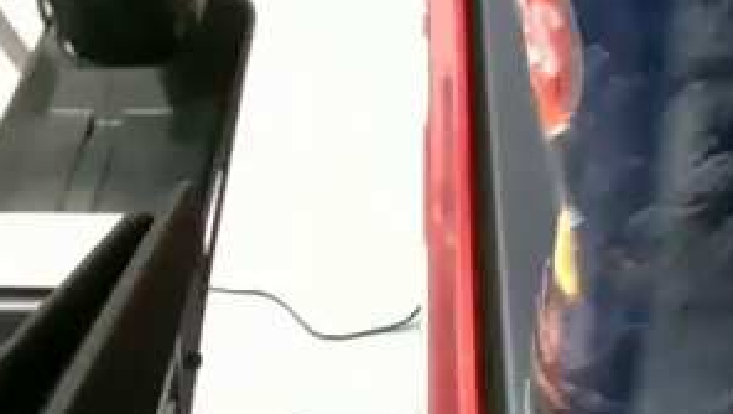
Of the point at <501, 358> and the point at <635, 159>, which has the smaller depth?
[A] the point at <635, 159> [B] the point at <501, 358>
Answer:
A
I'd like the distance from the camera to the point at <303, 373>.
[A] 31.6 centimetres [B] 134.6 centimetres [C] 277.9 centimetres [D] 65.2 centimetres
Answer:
B
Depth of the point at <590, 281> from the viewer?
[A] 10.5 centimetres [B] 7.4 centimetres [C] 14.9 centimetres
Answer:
C
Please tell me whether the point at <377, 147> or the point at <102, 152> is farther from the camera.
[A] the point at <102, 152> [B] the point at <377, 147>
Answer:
B
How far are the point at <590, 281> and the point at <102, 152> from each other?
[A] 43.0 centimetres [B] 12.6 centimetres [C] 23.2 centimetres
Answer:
A
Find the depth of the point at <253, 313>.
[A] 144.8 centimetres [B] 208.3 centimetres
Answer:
A
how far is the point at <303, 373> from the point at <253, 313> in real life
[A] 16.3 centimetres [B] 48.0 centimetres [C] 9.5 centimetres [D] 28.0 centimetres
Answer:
A
